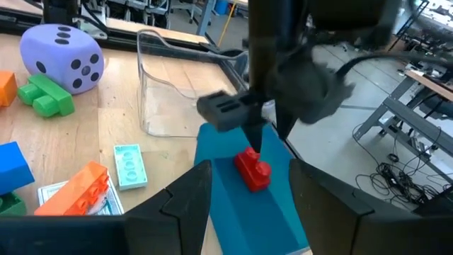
Q: If the camera may only move in a straight line, which of the green brick at [13, 208] or the purple die at [60, 52] is the shorter trip to bump?
A: the green brick
Q: If the camera were focused on the green brick at [13, 208], would switching to the purple die at [60, 52] mean focusing farther away?
A: yes
Q: To move the orange brick at [8, 85] to the centre of the picture, should it be slid left or right?
A: right
Q: Plotting raw top-origin pixel (x, y) centers on a standard y-up chart, which point sits nearer the chart's bottom, the purple die at [60, 52] or the green brick at [13, 208]?
A: the purple die
